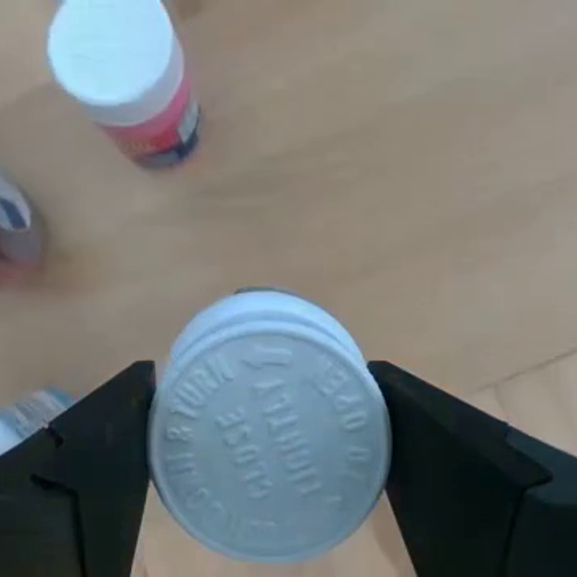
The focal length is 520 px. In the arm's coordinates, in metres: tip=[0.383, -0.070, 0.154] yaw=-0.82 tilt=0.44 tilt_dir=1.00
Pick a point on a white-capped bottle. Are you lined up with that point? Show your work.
White-capped bottle: at (262, 425)
Going straight down, the gripper lands at: (267, 381)
Error right in the picture ≈ -0.001 m
Error up in the picture ≈ -0.005 m
Picture right, in the arm's axes = (cos(yaw), sin(yaw)) = (cos(-0.82), sin(-0.82)) = (0.682, -0.731)
Picture up, in the arm's axes = (-sin(yaw), cos(yaw)) = (0.731, 0.682)
Move = error right × picture right + error up × picture up = -0.001 × (0.682, -0.731) + (-0.005) × (0.731, 0.682) = (-0.004, -0.003) m
Target = tip + move = (0.383, -0.070) + (-0.004, -0.003) = (0.379, -0.073) m
Length of the move = √((-0.004)² + (-0.003)²) = 0.005 m
Lined up (within 0.02 m)? 0.005 < 0.02, so yes
